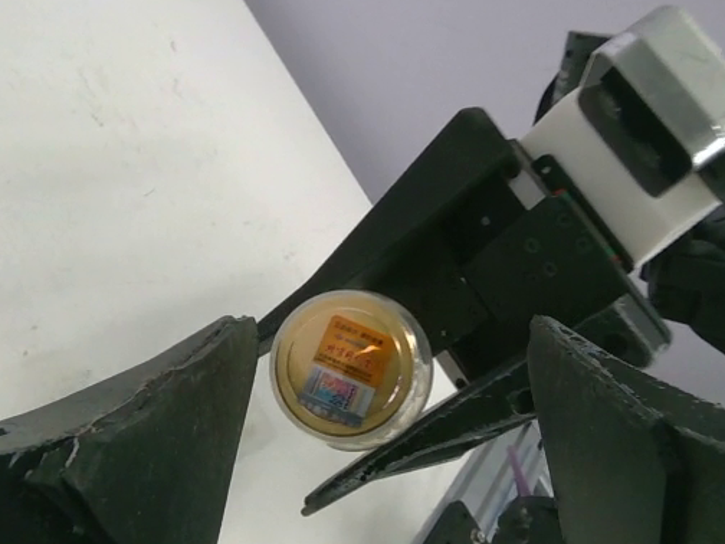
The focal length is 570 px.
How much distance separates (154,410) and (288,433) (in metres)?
0.349

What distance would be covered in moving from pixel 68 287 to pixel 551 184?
0.994ft

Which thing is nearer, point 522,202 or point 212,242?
point 522,202

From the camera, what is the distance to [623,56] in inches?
5.67

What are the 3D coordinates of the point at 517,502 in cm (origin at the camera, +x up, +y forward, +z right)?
(-16.6, 40.1, 11.1)

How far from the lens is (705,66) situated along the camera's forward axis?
139mm

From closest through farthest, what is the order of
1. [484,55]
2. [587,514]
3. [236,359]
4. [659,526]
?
1. [659,526]
2. [587,514]
3. [236,359]
4. [484,55]

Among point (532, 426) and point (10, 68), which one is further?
point (532, 426)

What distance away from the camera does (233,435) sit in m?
0.133

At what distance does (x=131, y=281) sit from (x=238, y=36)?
1.211ft

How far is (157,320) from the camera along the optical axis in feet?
1.292

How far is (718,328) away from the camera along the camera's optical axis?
228 millimetres

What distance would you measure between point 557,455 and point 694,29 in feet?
0.374

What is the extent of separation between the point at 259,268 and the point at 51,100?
0.655 feet

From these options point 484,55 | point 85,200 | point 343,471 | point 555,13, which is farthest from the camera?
point 484,55

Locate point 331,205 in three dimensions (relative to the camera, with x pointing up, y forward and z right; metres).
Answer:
(0.072, 0.612, -0.033)

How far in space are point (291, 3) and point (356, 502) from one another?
0.592 m

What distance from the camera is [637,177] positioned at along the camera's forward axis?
17.3 cm

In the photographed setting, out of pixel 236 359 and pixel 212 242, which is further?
pixel 212 242

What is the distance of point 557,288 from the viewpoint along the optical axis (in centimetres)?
19.0

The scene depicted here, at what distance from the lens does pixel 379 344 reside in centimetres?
14.9

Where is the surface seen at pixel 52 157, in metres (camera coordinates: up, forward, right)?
(0.079, 0.396, -0.214)

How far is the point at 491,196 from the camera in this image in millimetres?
203
